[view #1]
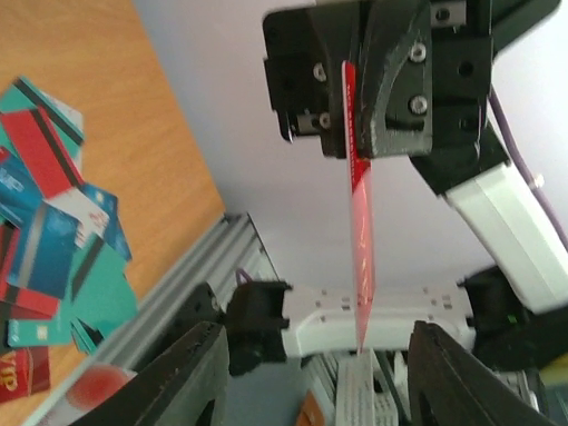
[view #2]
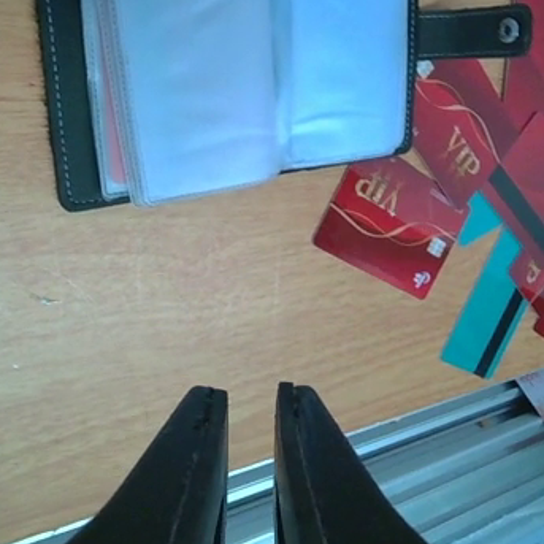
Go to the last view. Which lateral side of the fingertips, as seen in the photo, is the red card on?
Right
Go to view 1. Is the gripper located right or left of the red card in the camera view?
Right
